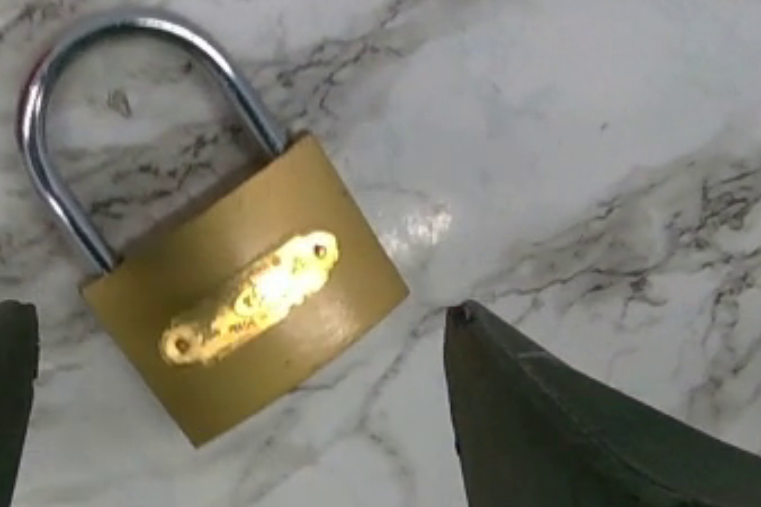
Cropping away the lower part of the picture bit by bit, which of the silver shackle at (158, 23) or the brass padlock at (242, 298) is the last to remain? The silver shackle.
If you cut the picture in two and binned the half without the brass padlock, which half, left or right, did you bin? Right.
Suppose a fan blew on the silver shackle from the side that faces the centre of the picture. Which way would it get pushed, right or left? Left.
